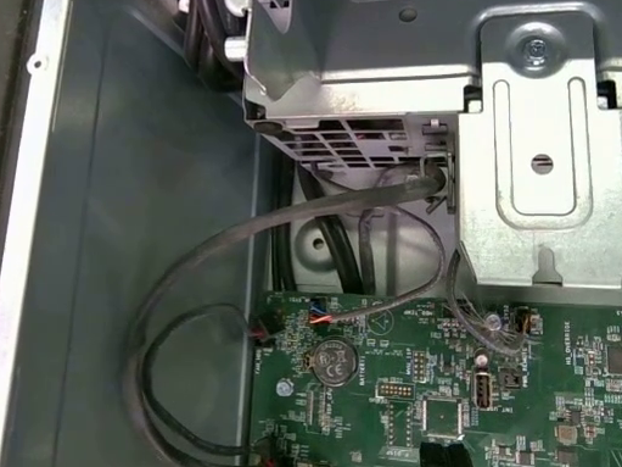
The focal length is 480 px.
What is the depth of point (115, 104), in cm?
12.5
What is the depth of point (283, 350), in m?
0.225
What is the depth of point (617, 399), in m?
0.197
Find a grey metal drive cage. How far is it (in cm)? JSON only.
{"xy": [534, 128], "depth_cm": 13.1}
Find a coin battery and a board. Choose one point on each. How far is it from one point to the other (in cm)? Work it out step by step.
Coin battery: pixel (336, 361), depth ≈ 21.9 cm
Board: pixel (498, 398), depth ≈ 20.5 cm
Gap in the image plane ≈ 7.1 cm
Depth gap = 21.9 - 20.5 = 1.4 cm
Total distance = √(gap in the image plane² + depth gap²) = √(7.1² + 1.4²) = 7.2 cm
